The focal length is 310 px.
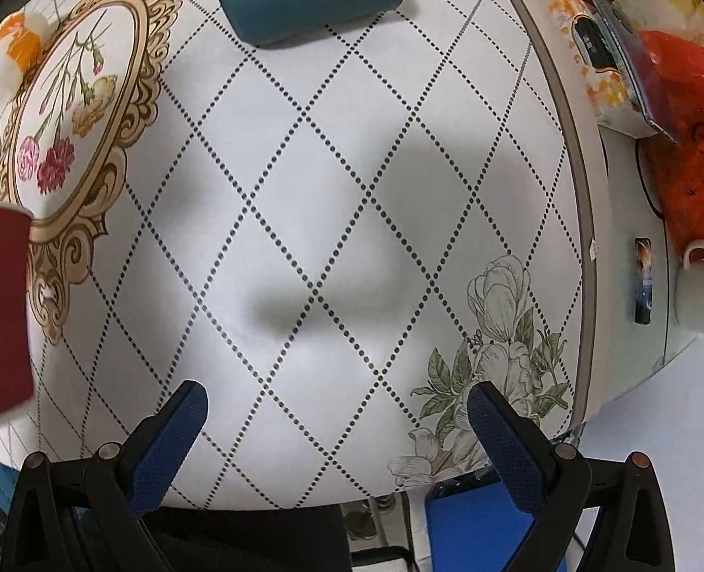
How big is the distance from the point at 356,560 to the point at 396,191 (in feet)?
2.698

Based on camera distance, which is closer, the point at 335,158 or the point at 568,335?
the point at 335,158

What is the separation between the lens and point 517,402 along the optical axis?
18.9cm

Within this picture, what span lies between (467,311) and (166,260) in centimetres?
18.2

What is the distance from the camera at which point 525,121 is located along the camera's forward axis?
17.8 centimetres

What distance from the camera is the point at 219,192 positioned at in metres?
0.161

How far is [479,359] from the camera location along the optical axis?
0.183 meters

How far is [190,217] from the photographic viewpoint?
159mm

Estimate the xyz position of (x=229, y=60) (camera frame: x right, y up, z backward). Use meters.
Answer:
(-0.078, 0.149, -0.154)

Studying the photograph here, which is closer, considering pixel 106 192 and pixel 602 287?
pixel 106 192

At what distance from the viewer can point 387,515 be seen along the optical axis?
2.310 ft

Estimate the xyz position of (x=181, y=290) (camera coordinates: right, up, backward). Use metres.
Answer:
(-0.098, -0.002, -0.161)

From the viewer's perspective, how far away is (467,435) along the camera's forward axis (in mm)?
186

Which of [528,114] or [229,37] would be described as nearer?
[229,37]

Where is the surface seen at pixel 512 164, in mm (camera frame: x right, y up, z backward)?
(107, 81, -179)

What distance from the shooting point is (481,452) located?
188 millimetres

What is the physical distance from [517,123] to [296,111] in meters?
0.151

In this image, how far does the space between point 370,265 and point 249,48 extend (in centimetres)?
16.5

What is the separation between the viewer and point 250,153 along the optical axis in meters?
0.161

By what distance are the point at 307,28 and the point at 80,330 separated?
0.247m

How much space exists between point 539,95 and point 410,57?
4.26 inches
